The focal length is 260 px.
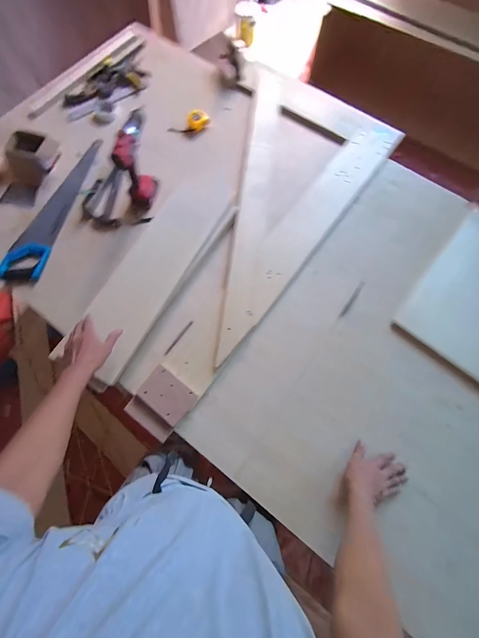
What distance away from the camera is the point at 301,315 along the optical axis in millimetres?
813

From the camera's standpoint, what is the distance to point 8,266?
2.726 ft

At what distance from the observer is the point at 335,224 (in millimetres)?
887

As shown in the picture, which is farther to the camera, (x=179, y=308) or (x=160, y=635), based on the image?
(x=179, y=308)

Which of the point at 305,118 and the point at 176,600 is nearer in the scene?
the point at 176,600

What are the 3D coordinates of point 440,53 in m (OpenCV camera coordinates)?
(1.024, -1.357, 1.350)

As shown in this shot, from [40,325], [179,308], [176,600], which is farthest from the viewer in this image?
[40,325]

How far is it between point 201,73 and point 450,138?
1.327 metres

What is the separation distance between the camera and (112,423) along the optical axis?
1.324m

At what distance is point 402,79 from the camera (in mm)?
1515

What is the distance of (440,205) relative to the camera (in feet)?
2.880

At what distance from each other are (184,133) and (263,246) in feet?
1.868

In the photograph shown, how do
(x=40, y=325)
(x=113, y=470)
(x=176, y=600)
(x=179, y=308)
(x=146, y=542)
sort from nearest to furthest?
(x=176, y=600) → (x=146, y=542) → (x=179, y=308) → (x=113, y=470) → (x=40, y=325)

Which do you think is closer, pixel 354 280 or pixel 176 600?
pixel 176 600

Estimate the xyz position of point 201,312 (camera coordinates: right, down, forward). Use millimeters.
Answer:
(-115, -20, 800)

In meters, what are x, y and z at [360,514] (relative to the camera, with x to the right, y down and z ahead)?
(0.239, 0.387, 0.522)

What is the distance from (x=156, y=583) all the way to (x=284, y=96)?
134.1 cm

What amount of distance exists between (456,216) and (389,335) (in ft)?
1.437

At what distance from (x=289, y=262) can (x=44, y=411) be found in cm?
72.7

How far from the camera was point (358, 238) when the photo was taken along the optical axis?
86.7 centimetres

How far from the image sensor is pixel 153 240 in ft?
2.699

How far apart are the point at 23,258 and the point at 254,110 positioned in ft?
3.187

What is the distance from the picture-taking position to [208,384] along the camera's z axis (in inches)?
29.18
